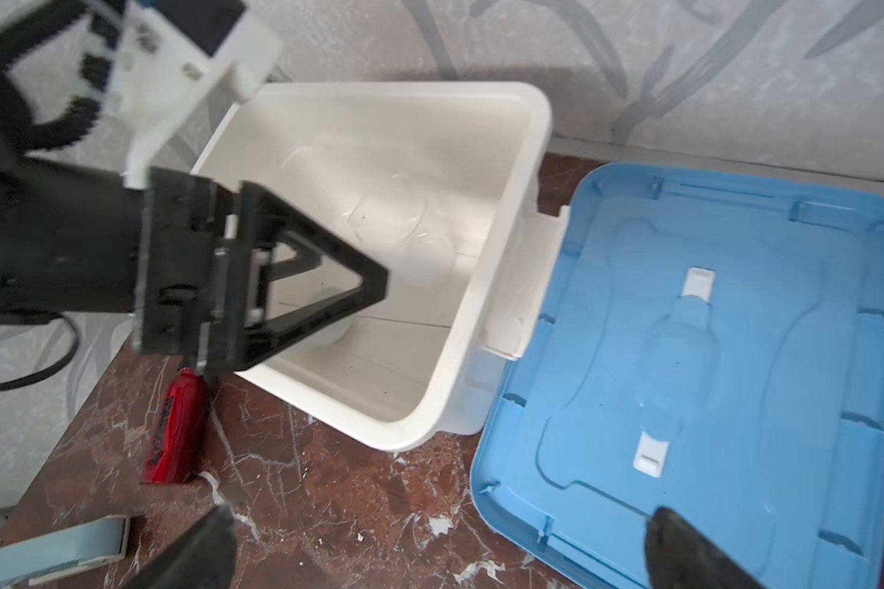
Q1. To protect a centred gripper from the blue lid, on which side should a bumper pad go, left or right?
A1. right

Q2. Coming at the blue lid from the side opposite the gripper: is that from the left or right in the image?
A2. right

